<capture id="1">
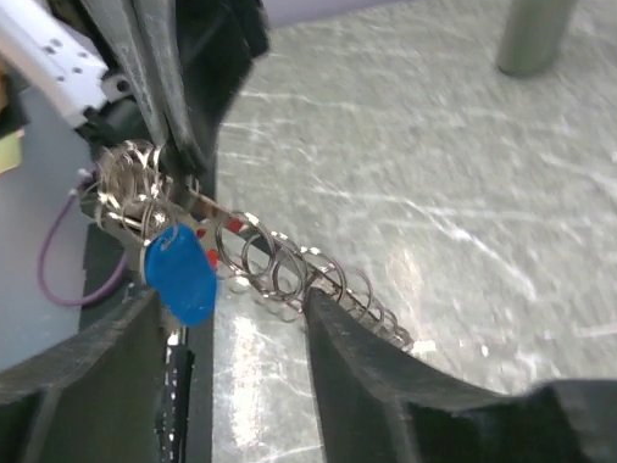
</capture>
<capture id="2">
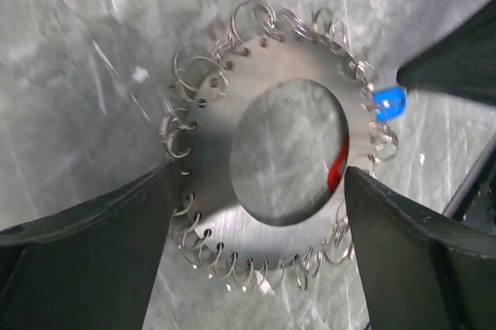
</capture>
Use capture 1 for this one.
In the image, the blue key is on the left.
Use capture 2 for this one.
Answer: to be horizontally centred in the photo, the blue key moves left.
